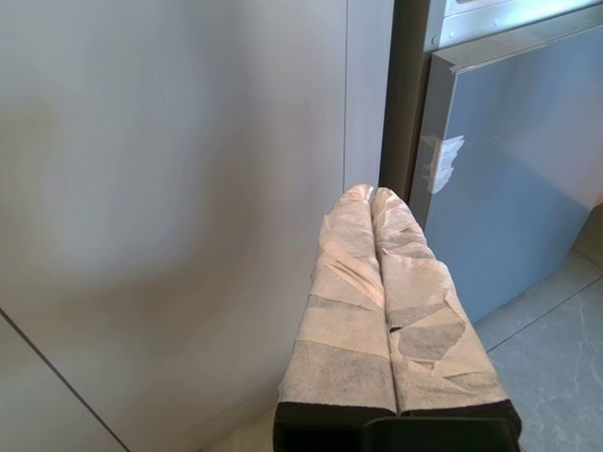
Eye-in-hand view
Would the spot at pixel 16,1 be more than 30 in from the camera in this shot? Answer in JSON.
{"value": false}
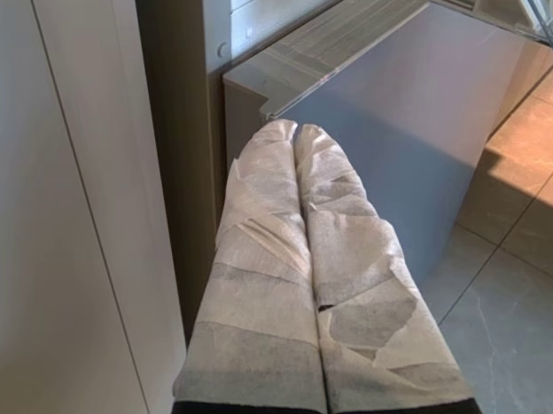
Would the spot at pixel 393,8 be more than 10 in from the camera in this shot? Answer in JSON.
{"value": true}
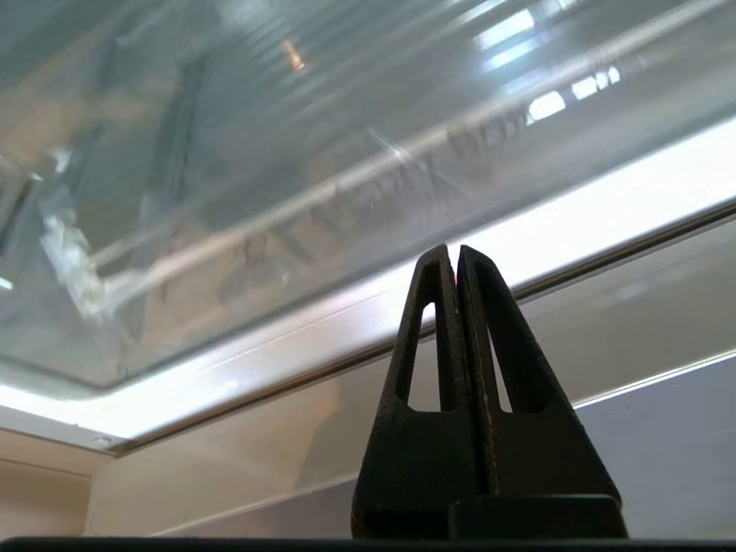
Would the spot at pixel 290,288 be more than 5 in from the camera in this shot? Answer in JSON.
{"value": true}
